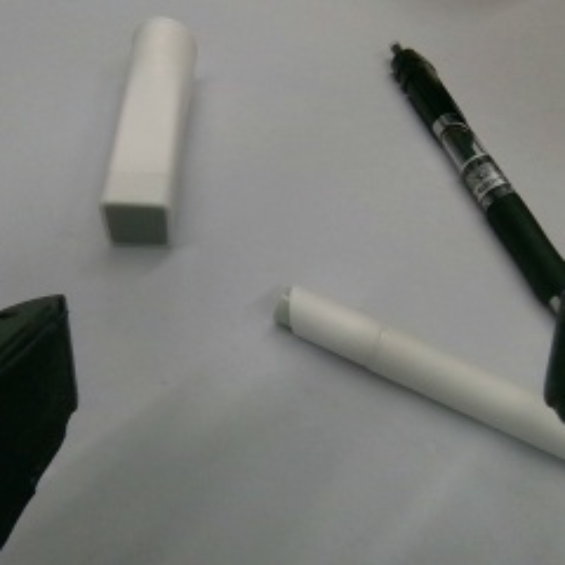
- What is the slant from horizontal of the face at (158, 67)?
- ~6 deg
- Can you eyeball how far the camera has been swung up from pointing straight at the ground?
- ~35 deg
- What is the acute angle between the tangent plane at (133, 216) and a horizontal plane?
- ~89 deg
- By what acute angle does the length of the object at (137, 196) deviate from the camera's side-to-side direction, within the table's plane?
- ~88 deg
